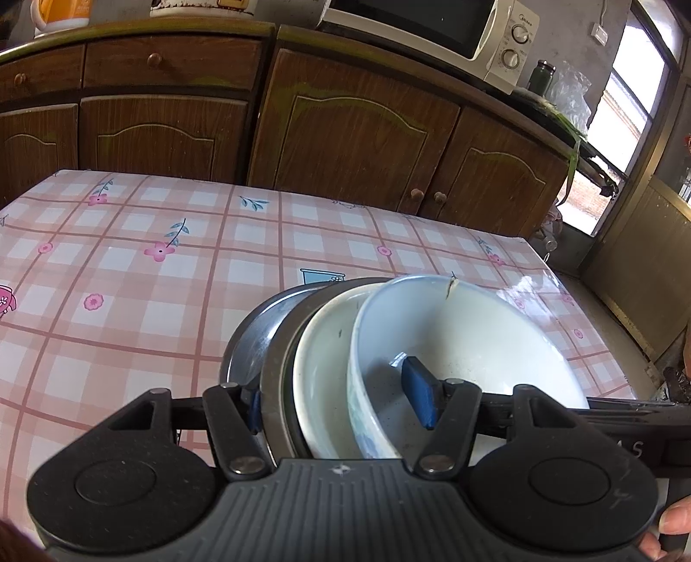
From the lens, the spot at <463, 177> is about 63.4 cm away.
From the lens, the spot at <270, 387> is about 10.7 cm away.
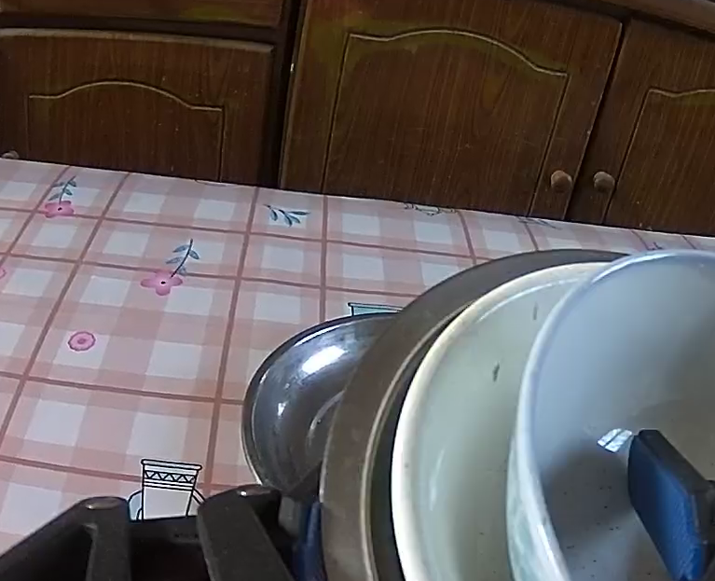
From the lens, the spot at <200, 540> is about 8.8 cm away.
From the lens, the spot at <285, 175> is about 83.7 cm away.
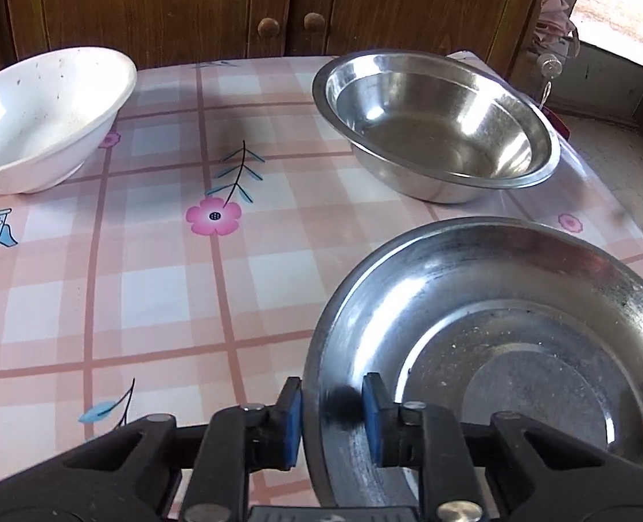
From the lens, the spot at <254, 400> is about 16.9 cm away.
From the lens, the spot at <39, 431> is about 14.3 cm away.
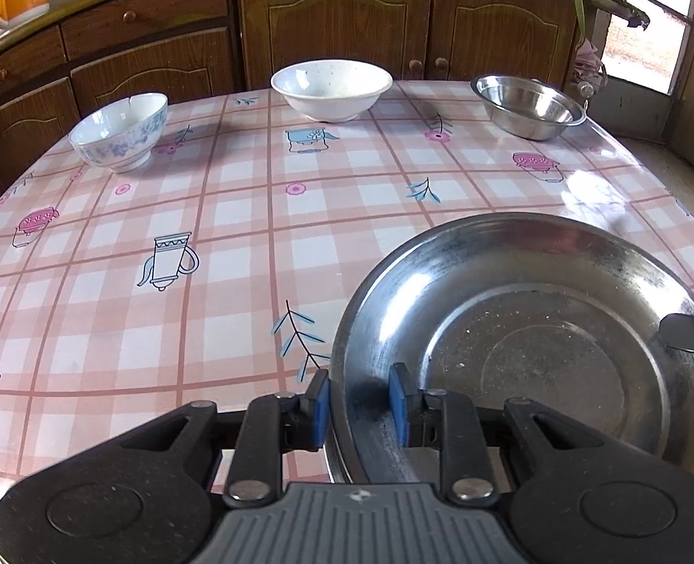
From the lens, the spot at <493, 226> is about 20.6 cm away.
From the lens, the spot at <48, 368> is about 21.9 cm away.
